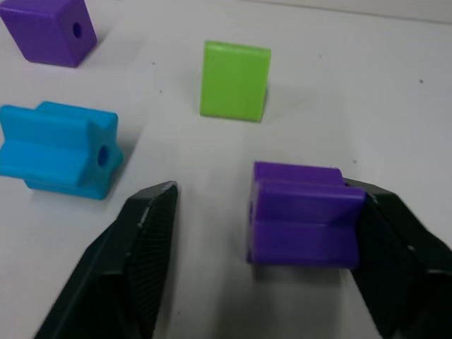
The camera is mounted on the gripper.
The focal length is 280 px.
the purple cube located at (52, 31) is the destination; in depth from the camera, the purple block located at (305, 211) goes farther
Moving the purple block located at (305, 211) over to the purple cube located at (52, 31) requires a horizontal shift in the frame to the left.
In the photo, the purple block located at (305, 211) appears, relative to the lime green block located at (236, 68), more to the right.
